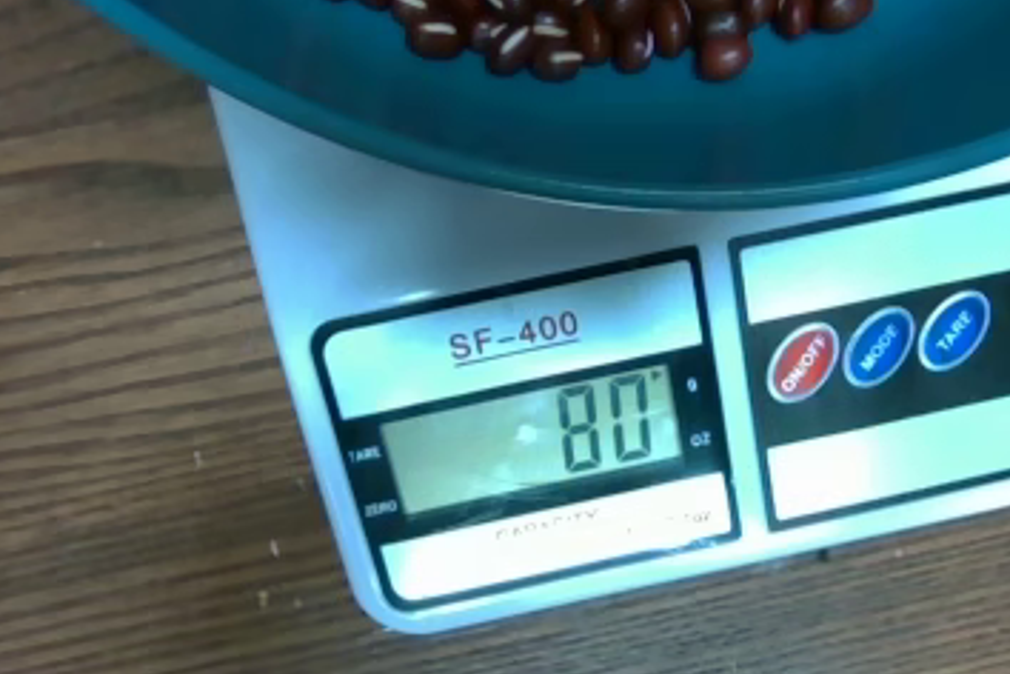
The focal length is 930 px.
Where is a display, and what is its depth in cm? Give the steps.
Pixel: (557, 432)
Opposite edges: (395, 468), (674, 410)
Size in the image = sqrt((674 - 395)^2 + (468 - 410)^2) = 285 px
True size: about 5.2 cm
Depth = focal length * true size / size in the image = 930 * 5.2 / 285 = 17.0 cm
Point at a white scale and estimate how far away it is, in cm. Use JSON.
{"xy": [634, 398], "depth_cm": 17.0}
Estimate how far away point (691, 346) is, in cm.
16.8
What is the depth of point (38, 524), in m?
0.183
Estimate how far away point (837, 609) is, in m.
0.201
